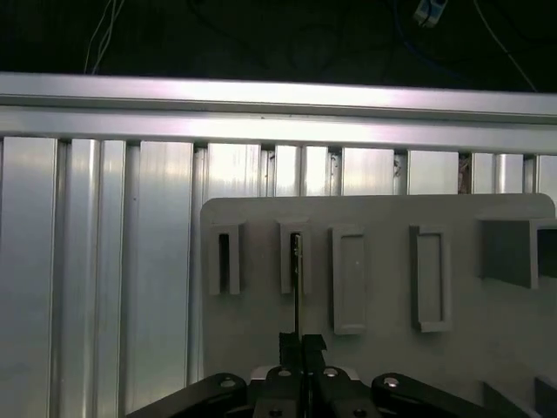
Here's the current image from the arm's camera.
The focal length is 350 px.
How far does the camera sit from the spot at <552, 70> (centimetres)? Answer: approximately 106.3 cm
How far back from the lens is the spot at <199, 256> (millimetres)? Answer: approximately 204 mm
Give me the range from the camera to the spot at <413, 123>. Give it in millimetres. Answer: approximately 207 mm
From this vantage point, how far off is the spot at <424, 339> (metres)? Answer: approximately 0.197 m
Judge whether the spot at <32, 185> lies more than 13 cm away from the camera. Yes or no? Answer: yes
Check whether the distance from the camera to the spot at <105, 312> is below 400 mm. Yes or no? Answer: yes
